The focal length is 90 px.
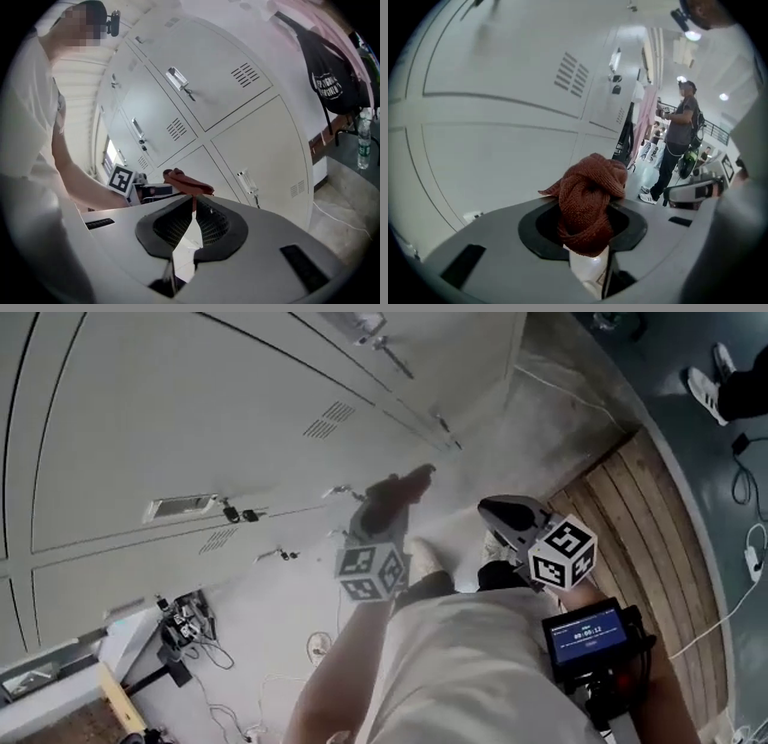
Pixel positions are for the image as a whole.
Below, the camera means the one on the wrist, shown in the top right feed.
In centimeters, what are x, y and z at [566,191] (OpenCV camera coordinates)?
(-1.3, 4.0, 8.4)

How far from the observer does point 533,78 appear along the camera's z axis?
0.396 feet

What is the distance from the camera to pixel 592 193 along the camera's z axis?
3.44 inches

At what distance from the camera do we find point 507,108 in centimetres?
11.2

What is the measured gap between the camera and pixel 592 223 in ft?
0.251

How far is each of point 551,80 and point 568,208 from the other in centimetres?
20.8

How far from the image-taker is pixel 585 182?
9.0cm

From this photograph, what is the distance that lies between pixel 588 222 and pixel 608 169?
0.060 m

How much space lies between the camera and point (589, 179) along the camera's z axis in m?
0.090

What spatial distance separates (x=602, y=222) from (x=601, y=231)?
13 mm

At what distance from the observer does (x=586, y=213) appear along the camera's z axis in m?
0.077

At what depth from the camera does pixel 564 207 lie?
7.9 cm

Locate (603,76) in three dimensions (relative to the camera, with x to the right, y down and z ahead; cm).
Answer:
(7.6, -23.7, 22.7)

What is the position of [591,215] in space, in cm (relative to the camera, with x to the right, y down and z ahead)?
(1.2, 6.3, 7.7)

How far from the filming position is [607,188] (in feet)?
0.288
